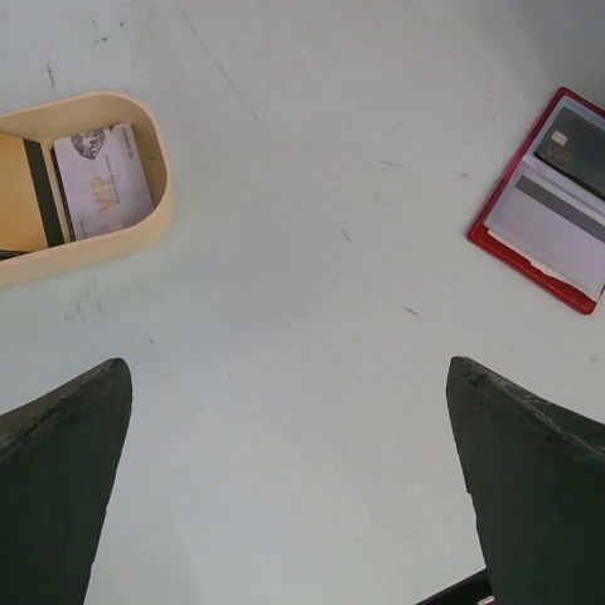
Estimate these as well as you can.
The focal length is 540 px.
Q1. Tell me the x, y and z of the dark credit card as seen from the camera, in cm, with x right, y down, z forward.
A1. (21.5, -11.8, 40.4)

